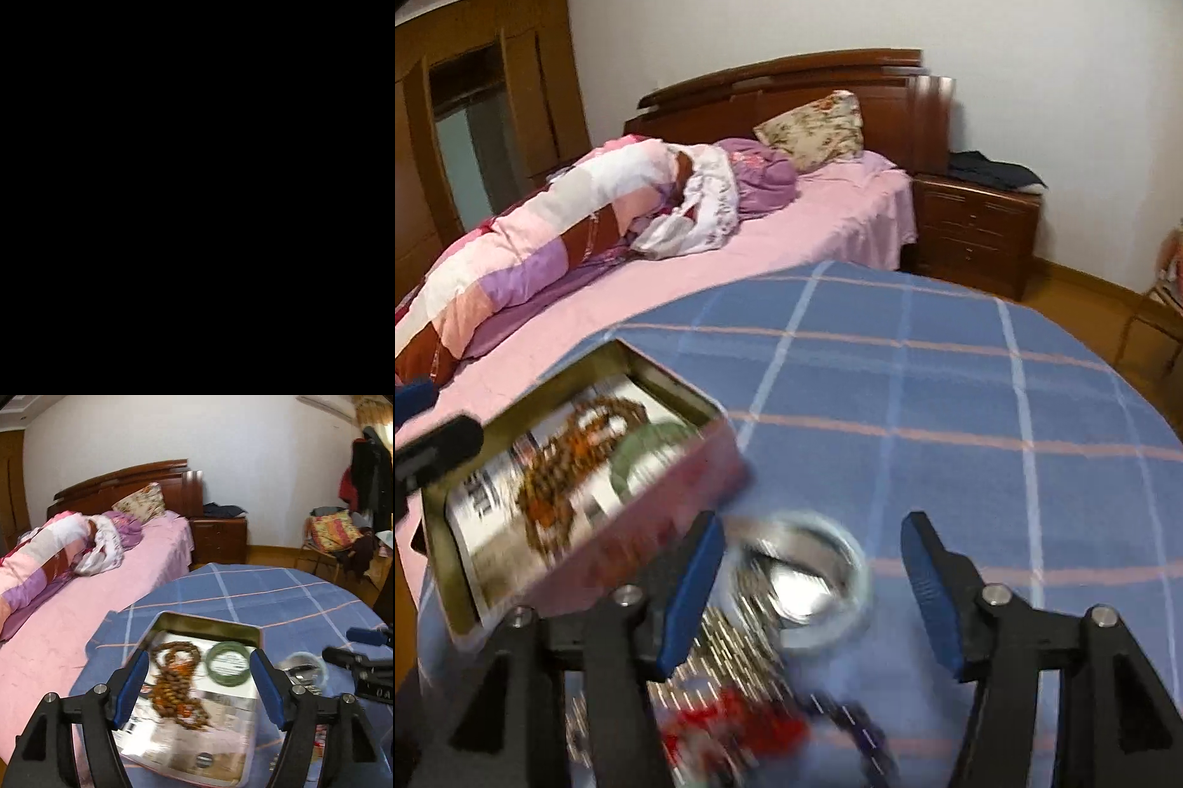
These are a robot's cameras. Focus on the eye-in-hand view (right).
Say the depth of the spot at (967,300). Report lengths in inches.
I'd estimate 13.1 in.

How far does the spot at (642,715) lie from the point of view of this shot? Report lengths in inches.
1.7 in.

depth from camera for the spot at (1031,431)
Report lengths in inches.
8.7 in.

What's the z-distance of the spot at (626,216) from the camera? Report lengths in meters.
0.873 m, roughly.

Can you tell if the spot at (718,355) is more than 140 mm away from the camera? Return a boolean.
true

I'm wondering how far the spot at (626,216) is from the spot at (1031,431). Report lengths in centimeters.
Looks like 99.9 cm.

